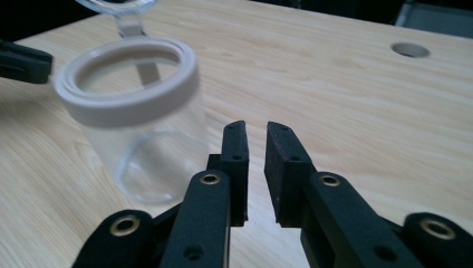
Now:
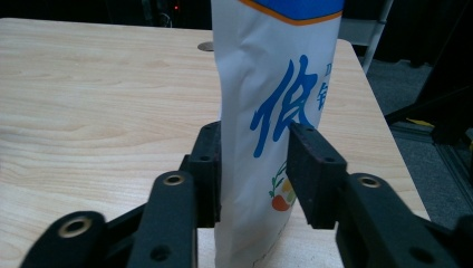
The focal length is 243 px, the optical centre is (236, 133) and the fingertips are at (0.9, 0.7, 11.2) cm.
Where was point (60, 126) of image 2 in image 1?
[257, 121]
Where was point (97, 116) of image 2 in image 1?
[295, 119]
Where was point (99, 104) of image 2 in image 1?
[293, 103]
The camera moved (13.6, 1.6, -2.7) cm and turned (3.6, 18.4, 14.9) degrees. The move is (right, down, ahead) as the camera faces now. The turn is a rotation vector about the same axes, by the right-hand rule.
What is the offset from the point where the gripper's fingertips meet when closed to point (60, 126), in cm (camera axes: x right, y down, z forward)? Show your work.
Same point in image 1: (257, 121)
Lens distortion: small
Corrected for the turn = (257, 121) rotated by (-3.6, -18.4, -14.9) degrees = (177, 141)
Disparity in x = 177 − 60 = 117 px
Pixels from centre = 177 − 236 = -59 px
Depth = (focal length × move right − pixels from centre × move ahead) / disparity = (243 × 13.6 − (-59) × (-2.7)) / 117 = (3304.8 − 159.3) / 117 = 3145.5 / 117 = 26.9 cm
Right of the camera = (x − centre x) × depth / focal length = (60 − 236) × 26.9 / 243 = -19.5 cm
Down from the camera = (y − centre y) × depth / focal length = (126 − 133) × 26.9 / 243 = -0.8 cm
Offset = (right, down, depth) − fingertips = (-19.5, -0.8, 26.9) − (0.9, 0.7, 11.2) = (-20.4, -1.5, 15.7) cm
Would the fingertips close on that exact spot? no
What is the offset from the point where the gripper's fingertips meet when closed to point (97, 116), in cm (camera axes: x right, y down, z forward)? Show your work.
Same point in image 1: (295, 119)
Lens distortion: small
Corrected for the turn = (295, 119) rotated by (-3.6, -18.4, -14.9) degrees = (213, 130)
Disparity in x = 213 − 97 = 116 px
Pixels from centre = 213 − 236 = -23 px
Depth = (focal length × move right − pixels from centre × move ahead) / disparity = (243 × 13.6 − (-23) × (-2.7)) / 116 = (3304.8 − 62.1) / 116 = 3242.7 / 116 = 28.0 cm
Right of the camera = (x − centre x) × depth / focal length = (97 − 236) × 28.0 / 243 = -16.0 cm
Down from the camera = (y − centre y) × depth / focal length = (116 − 133) × 28.0 / 243 = -2.0 cm
Offset = (right, down, depth) − fingertips = (-16.0, -2.0, 28.0) − (0.9, 0.7, 11.2) = (-16.9, -2.7, 16.8) cm
Would the fingertips close on that exact spot? no
